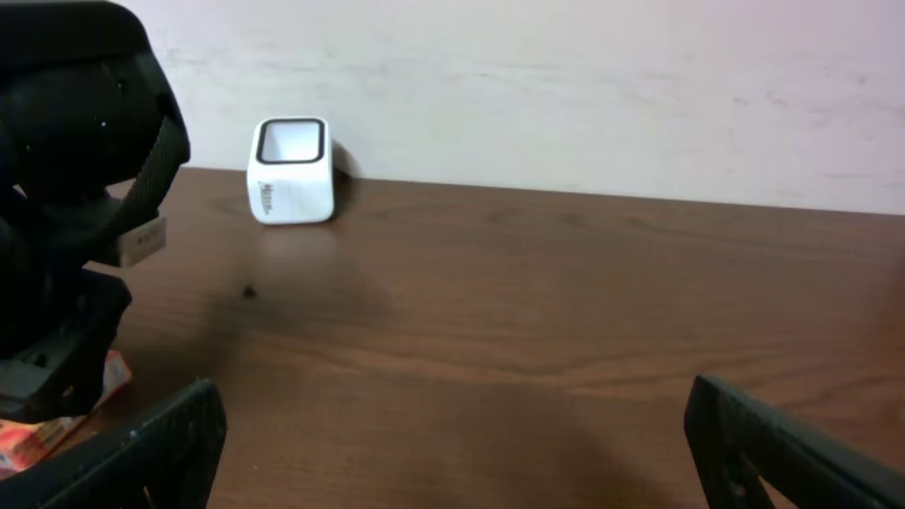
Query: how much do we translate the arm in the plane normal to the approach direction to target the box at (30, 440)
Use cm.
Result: 22.8 left / 12.5 down
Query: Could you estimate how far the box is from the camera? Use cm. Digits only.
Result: 24.8
